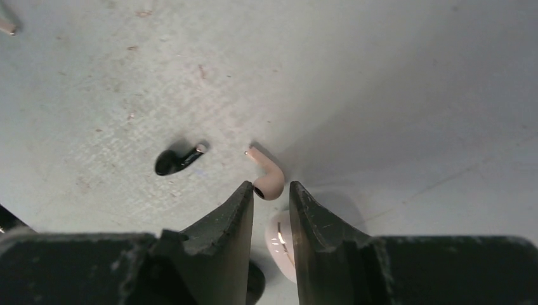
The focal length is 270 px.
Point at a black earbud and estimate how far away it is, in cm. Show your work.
Location: (172, 161)
Opposite edges: (154, 165), (202, 154)
Size in pixels = sqrt((202 - 154)**2 + (165 - 154)**2) = 49 px
Actual size ~ 2.7 cm
Depth = focal length * actual size / size in pixels = 270 * 2.7 / 49 = 14.9 cm
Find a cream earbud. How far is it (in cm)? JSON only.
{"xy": [269, 183], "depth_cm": 14.8}
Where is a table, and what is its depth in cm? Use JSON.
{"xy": [380, 95], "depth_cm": 11.9}
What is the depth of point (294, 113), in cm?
13.2
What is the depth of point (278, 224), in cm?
15.1
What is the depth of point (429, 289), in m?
0.030
